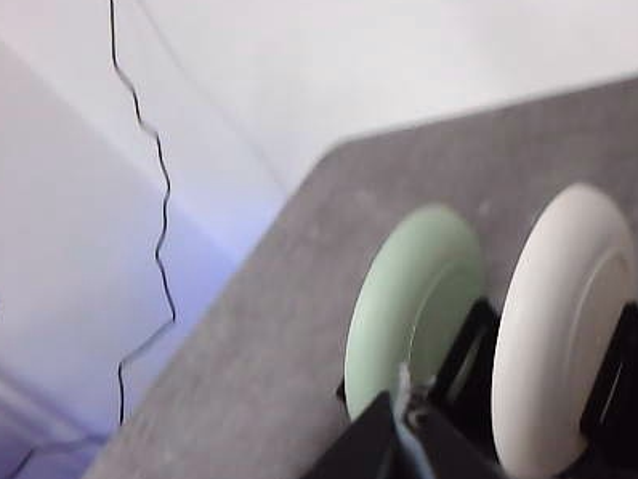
Question: checking depth order, the surface at (x=464, y=382) or the surface at (x=104, y=369) nearer the camera?
Answer: surface at (x=464, y=382)

Question: Estimate how far the surface at (x=104, y=369) lies from the surface at (x=464, y=382) in the physical scene. Measure in m. No need to be exact.
Answer: 1.2

Question: What is the range offset of the surface at (x=56, y=326) behind the surface at (x=497, y=465)? Measure in m. No need to be exact.
Answer: 1.0

Question: How far back from the lens is the surface at (x=24, y=311)? Measure in m. No need to be exact.
Answer: 1.6

Question: What is the distance between the camera and the surface at (x=231, y=383)? Measure in m. No need to be exact.
Answer: 0.9

Question: What is the depth value of the surface at (x=167, y=250)? Measure in m. No need to be exact.
Answer: 1.7

